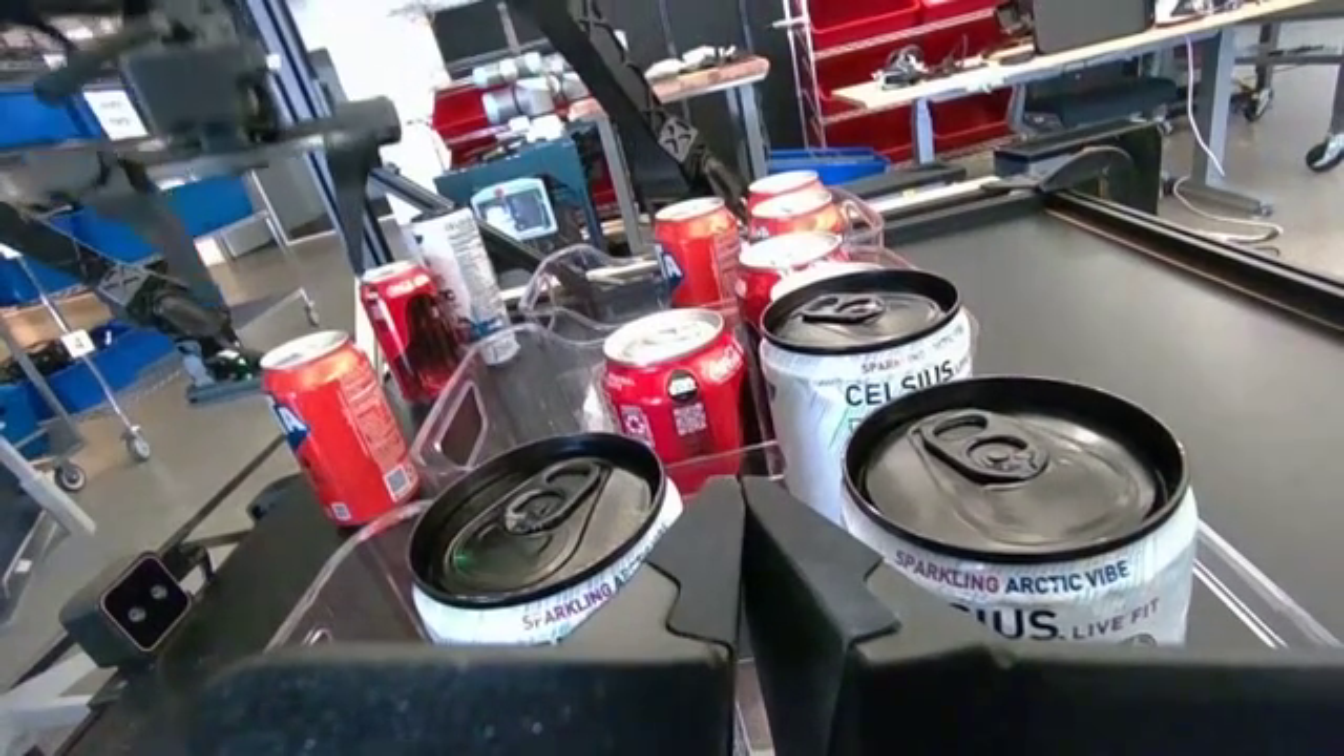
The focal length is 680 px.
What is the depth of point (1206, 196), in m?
3.047
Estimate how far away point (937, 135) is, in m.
3.616
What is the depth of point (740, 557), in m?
0.076
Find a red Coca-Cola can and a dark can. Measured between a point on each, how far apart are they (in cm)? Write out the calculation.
Red Coca-Cola can: pixel (412, 324), depth ≈ 60.0 cm
Dark can: pixel (534, 536), depth ≈ 13.1 cm
Difference in the image plane ≈ 22.1 cm
Depth difference = 60.0 - 13.1 = 46.9 cm
Straight-line distance = sqrt(difference in the image plane^2 + depth difference^2) = sqrt(22.1^2 + 46.9^2) = 51.8 cm
